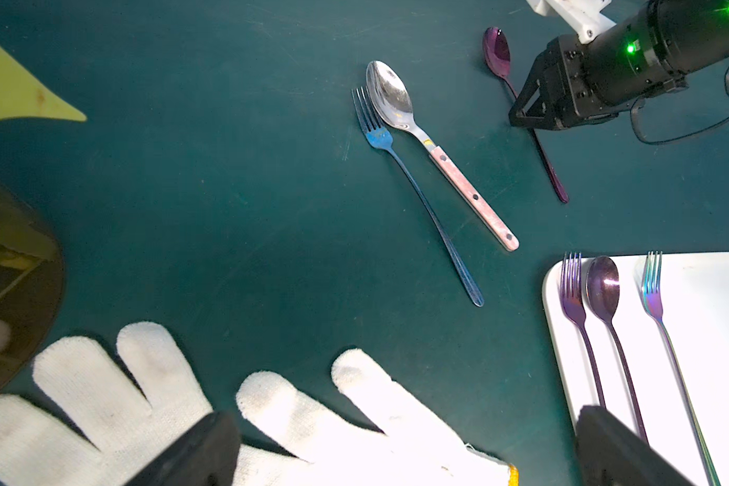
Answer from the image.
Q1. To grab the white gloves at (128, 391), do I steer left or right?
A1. Pretty sure it's left.

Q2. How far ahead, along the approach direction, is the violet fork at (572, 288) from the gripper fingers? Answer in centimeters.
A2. 18.9 centimeters or so.

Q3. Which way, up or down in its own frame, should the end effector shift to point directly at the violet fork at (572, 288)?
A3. In the gripper's frame, the vertical direction toward the violet fork at (572, 288) is down.

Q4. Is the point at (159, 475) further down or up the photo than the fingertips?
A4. In the photo, the point at (159, 475) appears further down.

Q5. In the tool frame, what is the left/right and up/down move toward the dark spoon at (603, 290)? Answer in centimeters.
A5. The sideways and vertical offset from the gripper's axis to the dark spoon at (603, 290) is 17.4 centimeters to the right and 11.5 centimeters down.

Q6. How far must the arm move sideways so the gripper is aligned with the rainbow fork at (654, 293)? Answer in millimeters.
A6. 240 millimeters to the right or so.

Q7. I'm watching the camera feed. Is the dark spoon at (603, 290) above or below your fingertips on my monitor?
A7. The dark spoon at (603, 290) appears above the fingertips in the photo.

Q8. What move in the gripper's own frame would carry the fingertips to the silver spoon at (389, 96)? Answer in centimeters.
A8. Move 1.7 centimeters to the left, 2.6 centimeters up and 27.4 centimeters forward.

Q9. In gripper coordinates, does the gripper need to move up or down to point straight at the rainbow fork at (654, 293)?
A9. In the gripper frame, pointing straight at the rainbow fork at (654, 293) requires the gripper to move down.

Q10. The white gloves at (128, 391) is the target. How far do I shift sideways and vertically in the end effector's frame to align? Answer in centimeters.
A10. The alignment correction needed for the white gloves at (128, 391) in the gripper's frame is 16.4 centimeters to the left and 9.5 centimeters down.

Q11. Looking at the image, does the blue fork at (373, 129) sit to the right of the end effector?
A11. No.

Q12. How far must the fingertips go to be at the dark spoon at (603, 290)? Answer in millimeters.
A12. About 280 millimeters.

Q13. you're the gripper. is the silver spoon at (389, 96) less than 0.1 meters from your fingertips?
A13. No.

